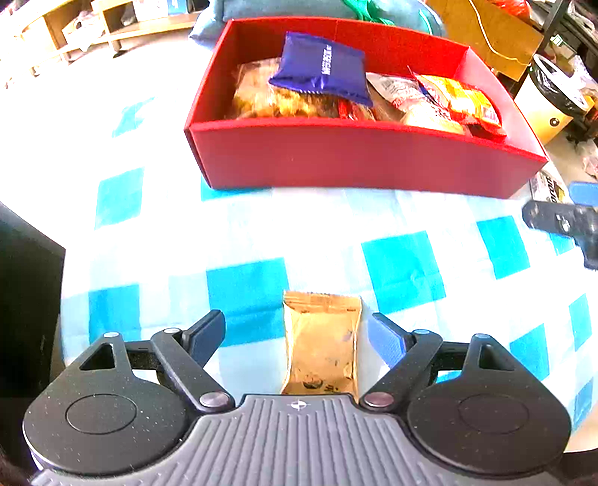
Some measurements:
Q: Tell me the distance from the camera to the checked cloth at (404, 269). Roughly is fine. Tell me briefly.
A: 0.19 m or so.
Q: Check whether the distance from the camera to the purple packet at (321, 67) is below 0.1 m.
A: no
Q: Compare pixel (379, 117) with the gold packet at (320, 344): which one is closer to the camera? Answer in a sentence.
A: That's the gold packet at (320, 344).
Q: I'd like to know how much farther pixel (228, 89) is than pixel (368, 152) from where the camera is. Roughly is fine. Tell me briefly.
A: About 0.04 m.
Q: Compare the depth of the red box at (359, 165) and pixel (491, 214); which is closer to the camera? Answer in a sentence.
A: The red box at (359, 165) is closer to the camera.
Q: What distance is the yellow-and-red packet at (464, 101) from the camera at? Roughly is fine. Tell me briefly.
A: 0.20 m from the camera.
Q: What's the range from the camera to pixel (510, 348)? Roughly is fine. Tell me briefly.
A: About 0.17 m.
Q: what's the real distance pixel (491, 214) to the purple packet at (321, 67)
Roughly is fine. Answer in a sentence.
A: That's roughly 0.19 m.
